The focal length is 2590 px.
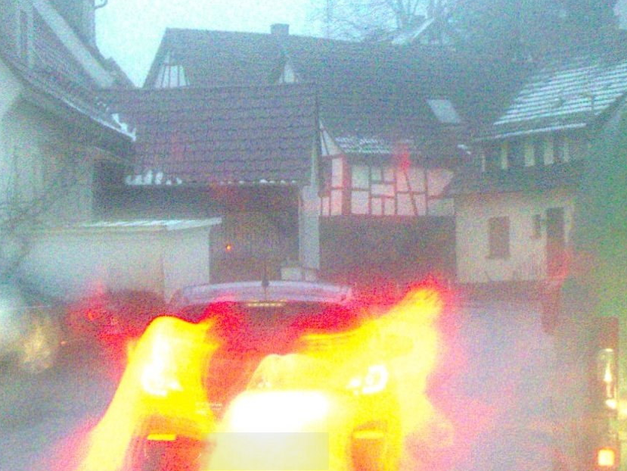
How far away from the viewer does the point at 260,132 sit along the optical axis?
196ft

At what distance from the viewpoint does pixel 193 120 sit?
60.6m

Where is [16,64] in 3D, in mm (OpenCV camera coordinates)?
(-5370, -3063, 46891)

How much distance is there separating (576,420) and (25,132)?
34.7 metres

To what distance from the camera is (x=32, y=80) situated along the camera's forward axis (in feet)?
154

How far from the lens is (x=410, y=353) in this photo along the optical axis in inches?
581

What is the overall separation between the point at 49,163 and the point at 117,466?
35613 millimetres

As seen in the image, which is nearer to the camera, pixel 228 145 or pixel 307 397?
pixel 307 397

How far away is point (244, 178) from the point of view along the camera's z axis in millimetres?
59023

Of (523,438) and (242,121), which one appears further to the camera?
(242,121)

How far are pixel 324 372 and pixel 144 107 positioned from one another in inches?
1824

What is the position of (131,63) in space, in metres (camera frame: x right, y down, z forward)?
(-4.47, -4.19, 63.85)

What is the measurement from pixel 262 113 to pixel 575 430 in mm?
47821

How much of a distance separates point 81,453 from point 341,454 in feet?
4.84

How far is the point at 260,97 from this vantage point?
60836mm

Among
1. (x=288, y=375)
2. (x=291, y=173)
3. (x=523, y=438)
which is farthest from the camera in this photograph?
(x=291, y=173)

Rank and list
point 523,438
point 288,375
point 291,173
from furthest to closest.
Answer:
point 291,173, point 288,375, point 523,438

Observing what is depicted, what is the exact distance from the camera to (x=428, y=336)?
14.7m

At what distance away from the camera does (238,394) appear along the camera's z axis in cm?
1475

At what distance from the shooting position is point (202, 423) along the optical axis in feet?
48.3

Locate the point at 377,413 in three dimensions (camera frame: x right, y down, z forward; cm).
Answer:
(36, 100, 1465)

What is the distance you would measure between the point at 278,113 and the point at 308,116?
69cm

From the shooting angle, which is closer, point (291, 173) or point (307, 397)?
point (307, 397)
